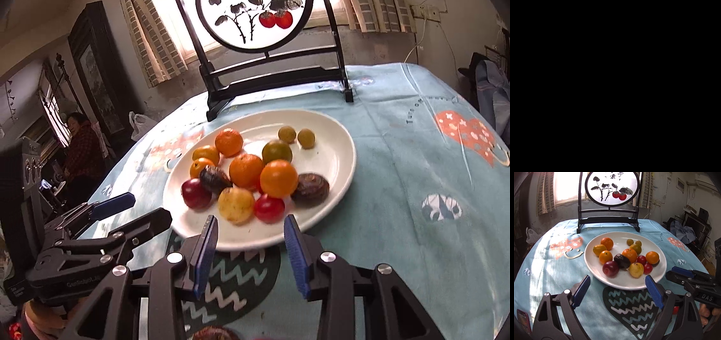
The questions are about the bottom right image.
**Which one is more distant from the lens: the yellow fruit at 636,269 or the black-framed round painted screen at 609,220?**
The black-framed round painted screen

